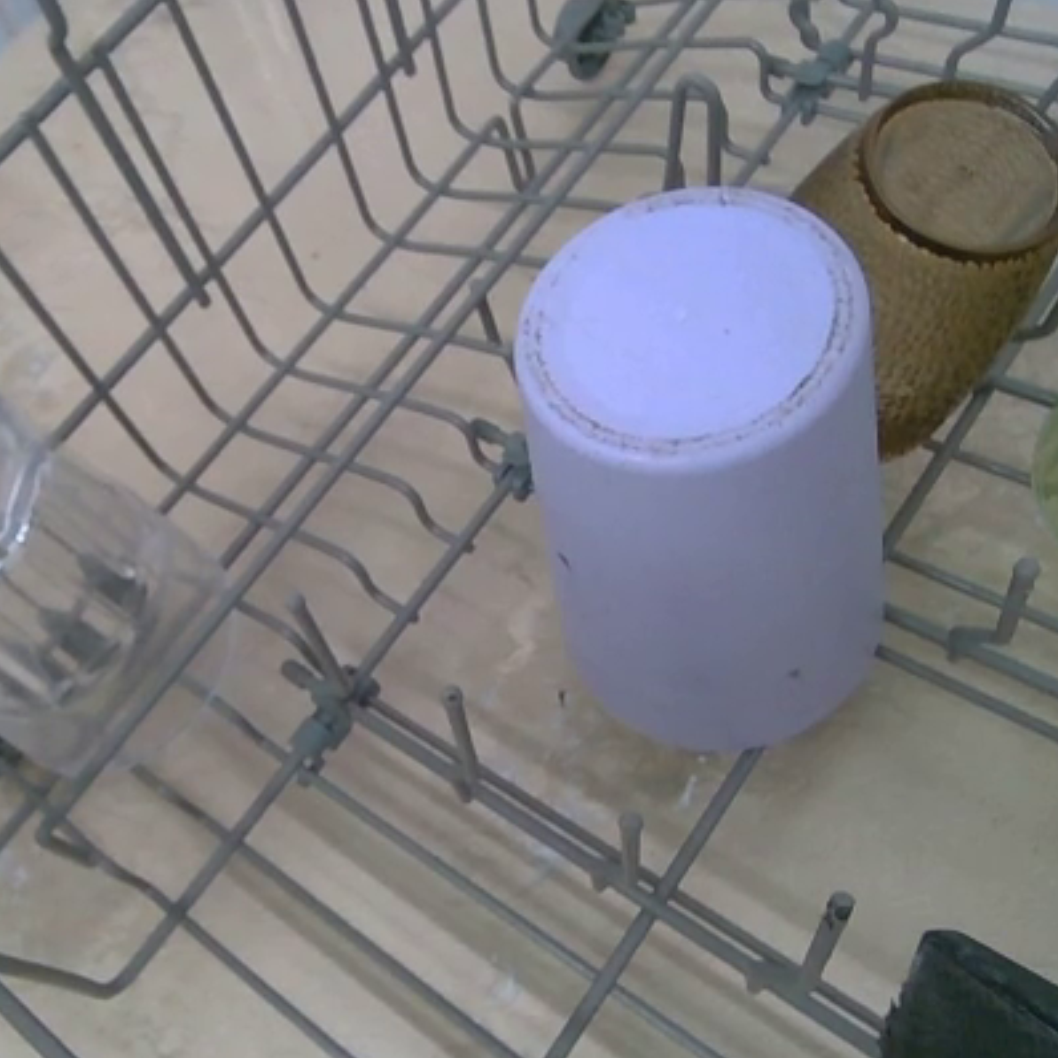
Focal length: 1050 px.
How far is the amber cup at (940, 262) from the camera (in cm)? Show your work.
True span ~ 6.1 cm
Opposite edges: (830, 152), (1011, 333)
Apparent span = sqrt((1011 - 830)**2 + (333 - 152)**2) = 256 px
Distance from the camera = focal length * true span / apparent span = 1050 * 6.1 / 256 = 25.0 cm
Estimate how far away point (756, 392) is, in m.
0.173
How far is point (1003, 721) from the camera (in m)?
0.300
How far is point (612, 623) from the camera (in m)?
0.238
